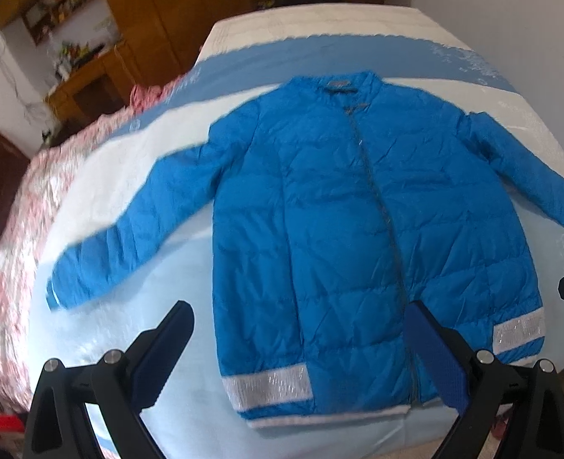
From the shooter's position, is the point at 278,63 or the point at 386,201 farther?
the point at 278,63

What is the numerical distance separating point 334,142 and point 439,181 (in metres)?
0.172

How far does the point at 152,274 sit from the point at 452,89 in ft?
2.366

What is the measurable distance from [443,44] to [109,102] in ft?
8.969

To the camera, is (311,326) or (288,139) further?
(288,139)

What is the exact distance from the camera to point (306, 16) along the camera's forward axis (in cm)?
76.4

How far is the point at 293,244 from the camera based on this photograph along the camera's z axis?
0.299 metres

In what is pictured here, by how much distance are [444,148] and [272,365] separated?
15.88 inches

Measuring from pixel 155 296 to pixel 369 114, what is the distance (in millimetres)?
456

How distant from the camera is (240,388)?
0.741ft

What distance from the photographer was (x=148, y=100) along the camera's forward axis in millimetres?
1019

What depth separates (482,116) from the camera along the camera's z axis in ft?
1.131

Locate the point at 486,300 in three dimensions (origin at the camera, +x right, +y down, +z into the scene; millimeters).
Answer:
(238, 82, 223)

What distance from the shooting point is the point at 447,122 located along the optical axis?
14.69 inches

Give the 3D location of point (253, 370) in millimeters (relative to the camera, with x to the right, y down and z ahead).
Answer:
(-31, 146, 237)

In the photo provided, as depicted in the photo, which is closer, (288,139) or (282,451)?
(282,451)

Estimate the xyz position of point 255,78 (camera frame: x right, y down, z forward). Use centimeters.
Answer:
(-6.9, -36.2, 53.8)

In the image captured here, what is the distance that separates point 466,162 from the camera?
32.4 centimetres

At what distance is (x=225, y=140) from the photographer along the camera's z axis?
0.407 m

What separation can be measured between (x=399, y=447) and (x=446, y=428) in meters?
0.061

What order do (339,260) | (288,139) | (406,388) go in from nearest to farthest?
(406,388), (339,260), (288,139)

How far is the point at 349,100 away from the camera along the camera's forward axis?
1.414ft

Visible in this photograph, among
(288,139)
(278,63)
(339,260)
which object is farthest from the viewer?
(278,63)
